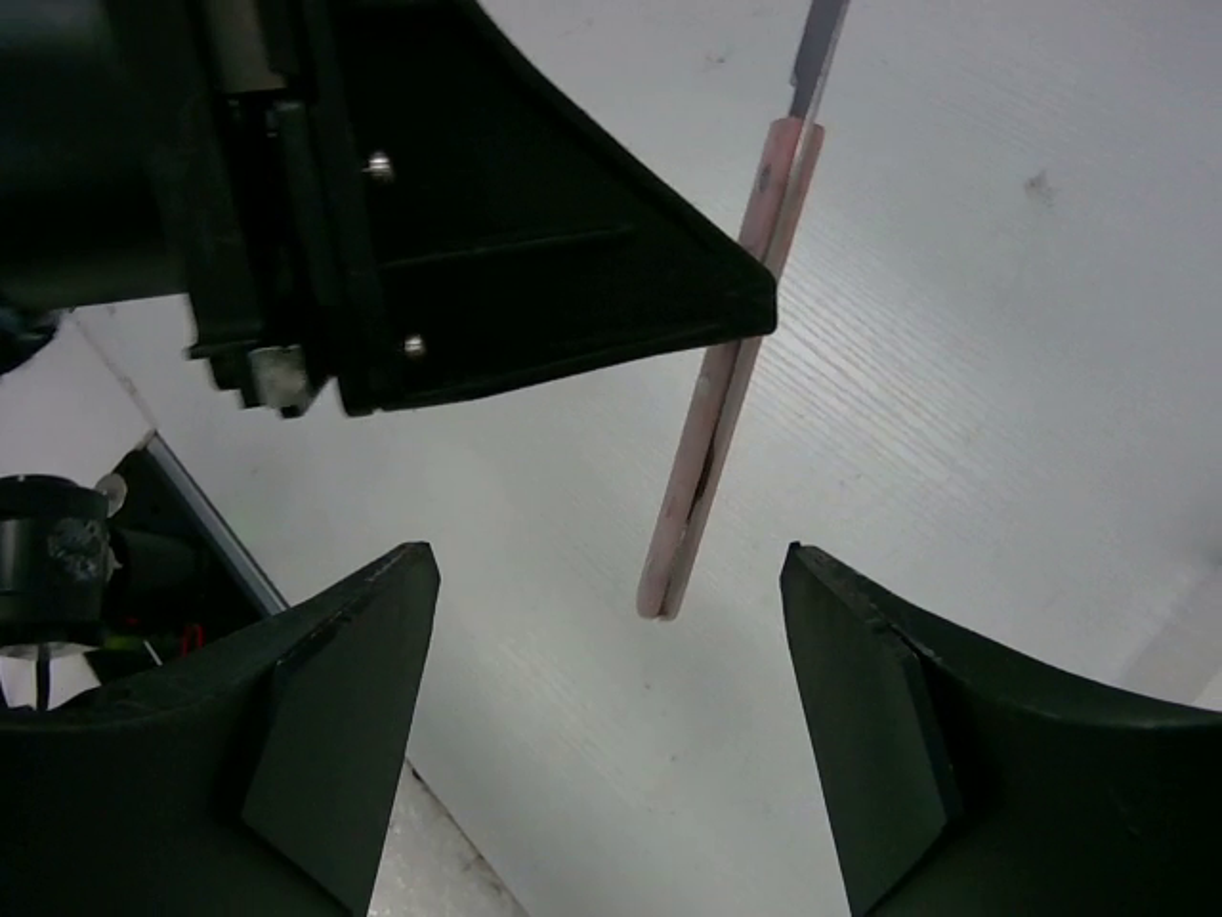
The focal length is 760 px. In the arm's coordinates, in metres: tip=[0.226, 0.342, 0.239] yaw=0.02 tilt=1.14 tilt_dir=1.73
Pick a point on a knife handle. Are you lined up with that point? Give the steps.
Knife handle: pixel (711, 421)
Spot straight below the gripper: (649, 578)
Gap right in the image ≈ 0.020 m
Gap up in the image ≈ 0.033 m
Image right, in the arm's axes = (cos(yaw), sin(yaw)) = (cos(0.02), sin(0.02)) = (1.000, 0.020)
Image up, in the arm's axes = (-sin(yaw), cos(yaw)) = (-0.020, 1.000)
Move = gap right × image right + gap up × image up = 0.020 × (1.000, 0.020) + 0.033 × (-0.020, 1.000) = (0.019, 0.033) m
New position = tip + move = (0.226, 0.342) + (0.019, 0.033) = (0.245, 0.375) m
Length of the move = √(0.019² + 0.033²) = 0.038 m
Lined up (within 0.02 m)? 0.038 ≥ 0.02, so no
